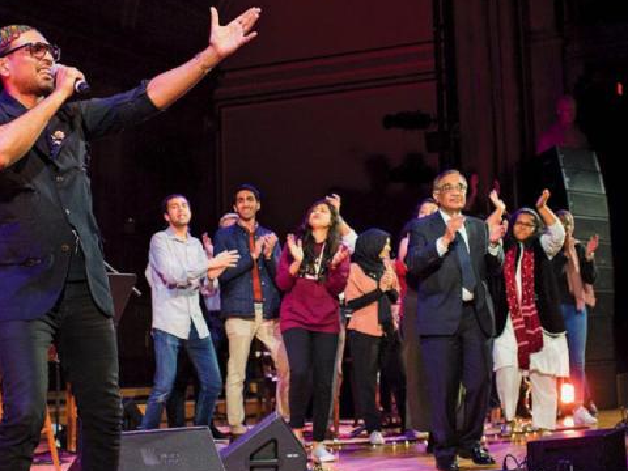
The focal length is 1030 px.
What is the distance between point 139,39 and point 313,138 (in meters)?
3.02

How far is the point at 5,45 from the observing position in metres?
3.14

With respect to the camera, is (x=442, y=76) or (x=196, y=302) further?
(x=442, y=76)

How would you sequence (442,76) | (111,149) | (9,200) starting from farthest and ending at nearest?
(111,149), (442,76), (9,200)

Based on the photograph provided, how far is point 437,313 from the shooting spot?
5442 mm

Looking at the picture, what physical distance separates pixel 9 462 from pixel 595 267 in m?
7.03

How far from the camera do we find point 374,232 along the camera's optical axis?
7.56 metres

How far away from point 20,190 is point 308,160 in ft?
38.6

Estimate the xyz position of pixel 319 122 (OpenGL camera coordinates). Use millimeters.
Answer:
(81, 1605, -14630)

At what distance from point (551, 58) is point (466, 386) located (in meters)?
6.02

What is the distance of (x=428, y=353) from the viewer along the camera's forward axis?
5.49m

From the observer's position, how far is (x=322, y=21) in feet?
48.0

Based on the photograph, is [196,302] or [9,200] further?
[196,302]

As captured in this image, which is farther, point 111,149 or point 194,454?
point 111,149

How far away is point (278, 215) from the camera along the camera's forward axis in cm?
1474

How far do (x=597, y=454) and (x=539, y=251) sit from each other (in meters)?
3.19

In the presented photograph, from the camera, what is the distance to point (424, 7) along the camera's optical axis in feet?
45.7

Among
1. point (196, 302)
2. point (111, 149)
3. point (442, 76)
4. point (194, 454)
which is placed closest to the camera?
point (194, 454)

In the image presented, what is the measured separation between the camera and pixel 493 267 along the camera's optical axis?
6.01m

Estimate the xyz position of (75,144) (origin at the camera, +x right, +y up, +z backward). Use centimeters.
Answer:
(-75, 28, -320)

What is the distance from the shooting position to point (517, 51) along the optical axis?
34.7 ft

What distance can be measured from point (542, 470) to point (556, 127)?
19.1ft

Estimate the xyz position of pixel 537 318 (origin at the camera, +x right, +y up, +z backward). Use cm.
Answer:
(159, -60, -741)
